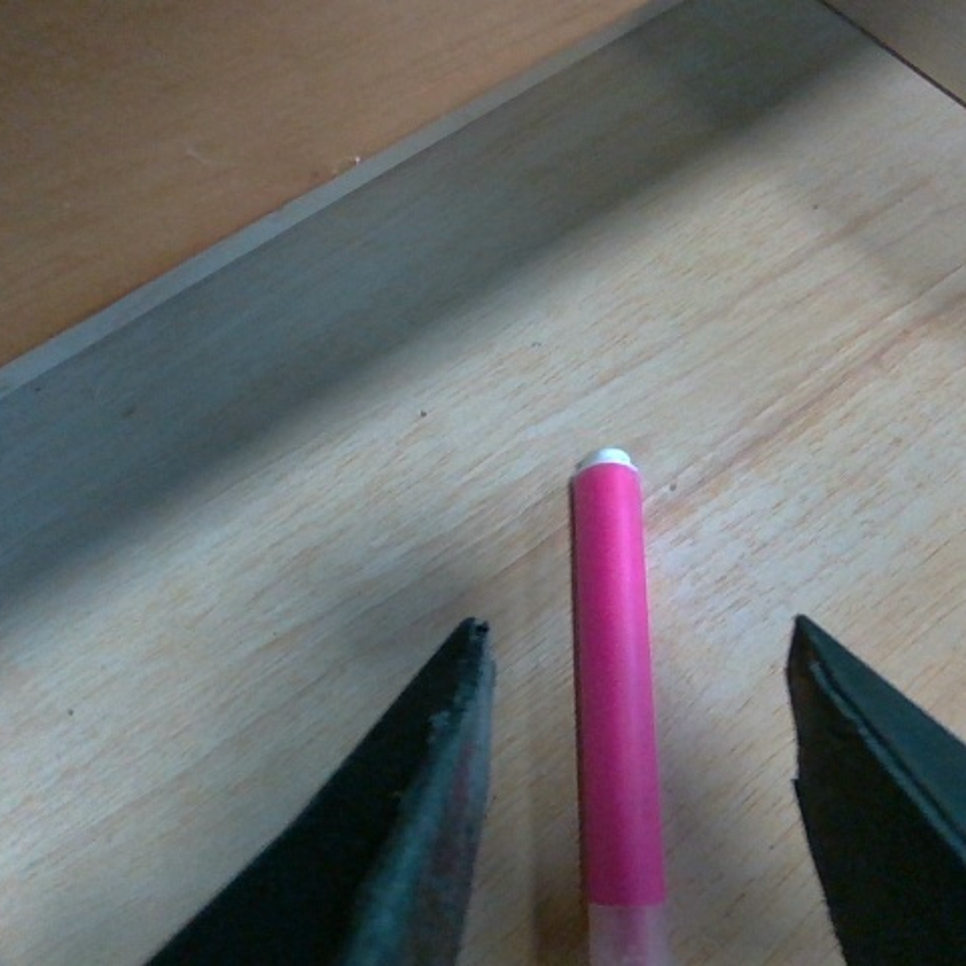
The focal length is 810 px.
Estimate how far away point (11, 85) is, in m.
0.066
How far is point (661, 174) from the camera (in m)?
0.241
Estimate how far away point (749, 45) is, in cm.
26.3
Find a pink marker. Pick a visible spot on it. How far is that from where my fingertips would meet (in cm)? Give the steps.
Where the fingertips would meet: at (630, 640), depth ≈ 10.2 cm
Pink marker: at (614, 655), depth ≈ 17.7 cm
Ahead = object depth − fingertip depth = 17.7 − 10.2 = 7.5 cm
Right of the fingertips ≈ 0.4 cm
Down from the fingertips ≈ 1.7 cm
Straight-line distance = √(ahead² + right² + down²) = √(7.5² + 0.4² + 1.7²) = 7.7 cm
